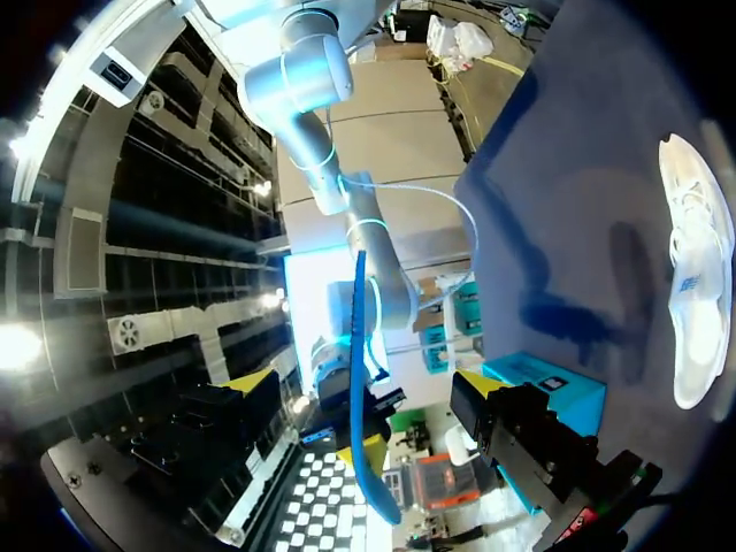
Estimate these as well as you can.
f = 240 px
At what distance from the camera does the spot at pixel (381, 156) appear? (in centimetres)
203.7
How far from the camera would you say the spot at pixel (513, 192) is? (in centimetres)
52.1
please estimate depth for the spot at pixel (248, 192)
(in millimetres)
5735
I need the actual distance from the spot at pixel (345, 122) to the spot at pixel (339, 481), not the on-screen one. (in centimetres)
743.3
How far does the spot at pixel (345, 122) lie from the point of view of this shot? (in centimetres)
202.3
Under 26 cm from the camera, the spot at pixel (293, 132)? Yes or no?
no
